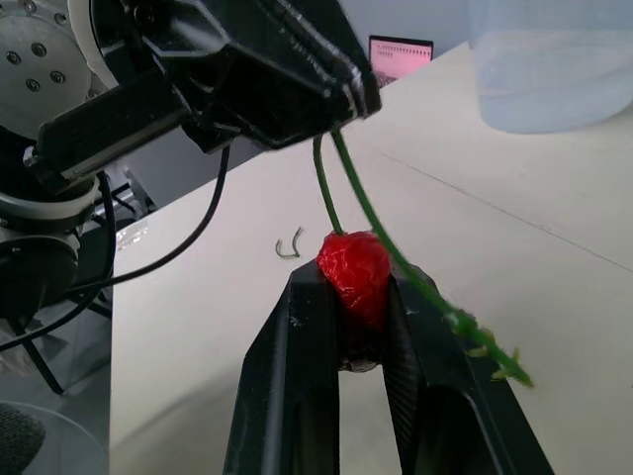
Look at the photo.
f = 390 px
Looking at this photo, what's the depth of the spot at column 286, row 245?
From the viewpoint of this photo, the spot at column 286, row 245 is 16.8 inches away.
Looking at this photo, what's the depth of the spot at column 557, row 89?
From the viewpoint of this photo, the spot at column 557, row 89 is 15.4 inches away.
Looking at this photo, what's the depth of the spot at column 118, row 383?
From the viewpoint of this photo, the spot at column 118, row 383 is 14.2 inches away.
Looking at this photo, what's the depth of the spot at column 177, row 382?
From the viewpoint of this photo, the spot at column 177, row 382 is 13.1 inches away.
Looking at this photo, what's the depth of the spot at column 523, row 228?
From the viewpoint of this photo, the spot at column 523, row 228 is 12.5 inches away.
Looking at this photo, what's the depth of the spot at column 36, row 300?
From the viewpoint of this photo, the spot at column 36, row 300 is 9.2 inches away.
